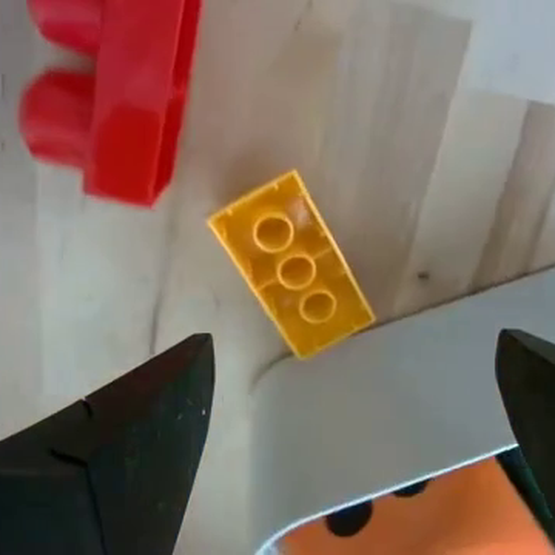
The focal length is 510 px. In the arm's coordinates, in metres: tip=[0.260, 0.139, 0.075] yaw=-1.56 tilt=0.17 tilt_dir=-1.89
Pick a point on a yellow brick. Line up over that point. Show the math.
Yellow brick: at (290, 264)
Going straight down, the gripper lands at: (321, 252)
Gap right in the image ≈ -0.010 m
Gap up in the image ≈ -0.004 m
Image right, in the arm's axes = (cos(yaw), sin(yaw)) = (cos(-1.56), sin(-1.56)) = (0.011, -1.000)
Image up, in the arm's axes = (-sin(yaw), cos(yaw)) = (1.000, 0.011)
Move = gap right × image right + gap up × image up = -0.010 × (0.011, -1.000) + (-0.004) × (1.000, 0.011) = (-0.004, 0.010) m
New position = tip + move = (0.260, 0.139) + (-0.004, 0.010) = (0.256, 0.149) m
Distance to move = √((-0.004)² + 0.010²) = 0.011 m
Lined up before the move (within 0.02 m)? 0.011 < 0.02, so yes
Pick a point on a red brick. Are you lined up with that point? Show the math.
Red brick: at (114, 93)
Going straight down, the gripper lands at: (321, 252)
Gap right in the image ≈ -0.054 m
Gap up in the image ≈ 0.052 m
Image right, in the arm's axes = (cos(yaw), sin(yaw)) = (cos(-1.56), sin(-1.56)) = (0.011, -1.000)
Image up, in the arm's axes = (-sin(yaw), cos(yaw)) = (1.000, 0.011)
Move = gap right × image right + gap up × image up = -0.054 × (0.011, -1.000) + 0.052 × (1.000, 0.011) = (0.051, 0.055) m
New position = tip + move = (0.260, 0.139) + (0.051, 0.055) = (0.311, 0.194) m
Distance to move = √(0.051² + 0.055²) = 0.075 m
Lined up (within 0.02 m)? 0.075 ≥ 0.02, so no
